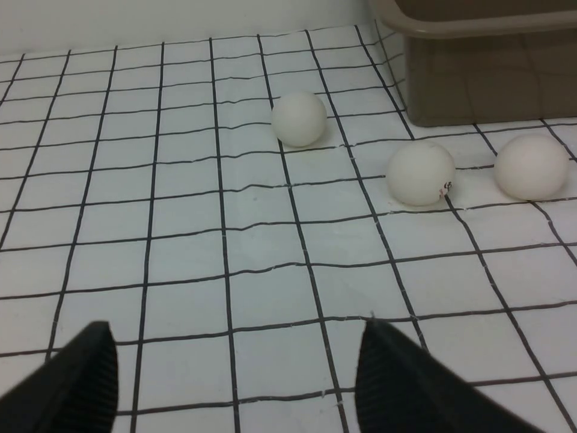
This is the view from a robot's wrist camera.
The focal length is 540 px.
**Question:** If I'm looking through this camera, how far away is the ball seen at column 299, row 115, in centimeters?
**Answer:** Approximately 38.6 cm.

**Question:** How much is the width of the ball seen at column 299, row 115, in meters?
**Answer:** The ball seen at column 299, row 115: about 0.039 m.

